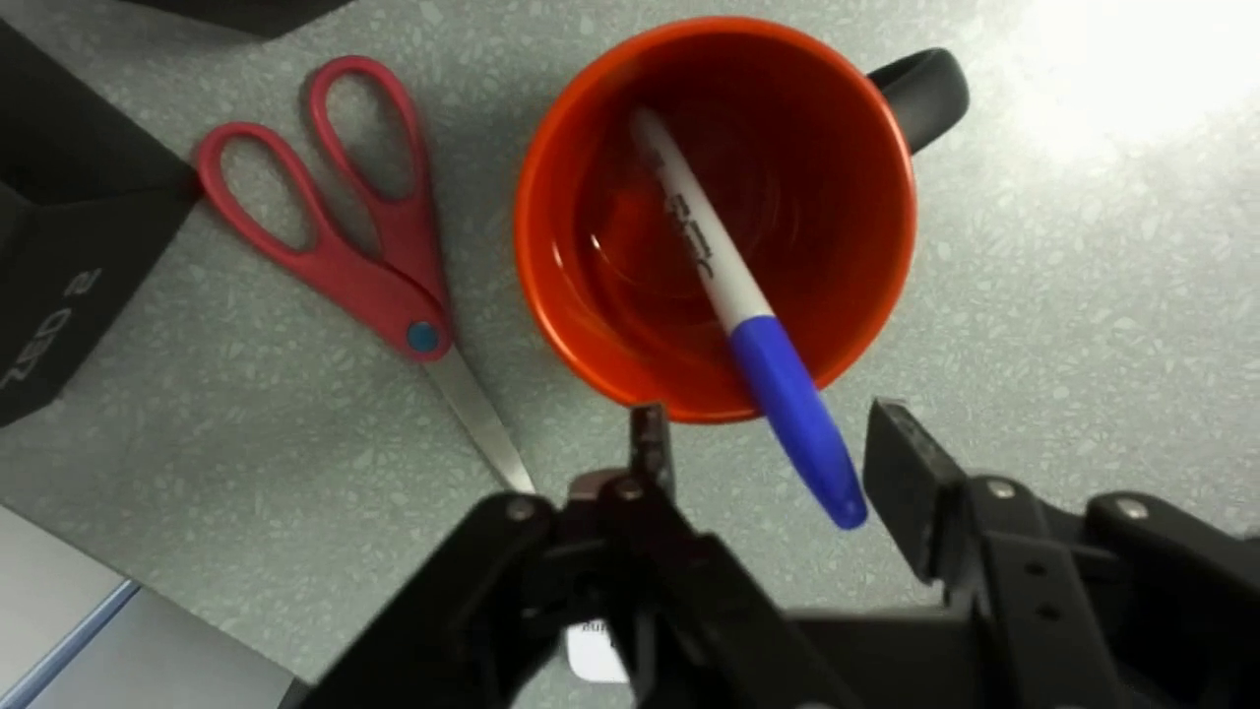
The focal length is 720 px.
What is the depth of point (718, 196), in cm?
22.2
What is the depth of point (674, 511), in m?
0.12
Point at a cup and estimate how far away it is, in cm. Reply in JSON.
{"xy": [798, 131], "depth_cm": 18.6}
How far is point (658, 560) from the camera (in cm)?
9.7
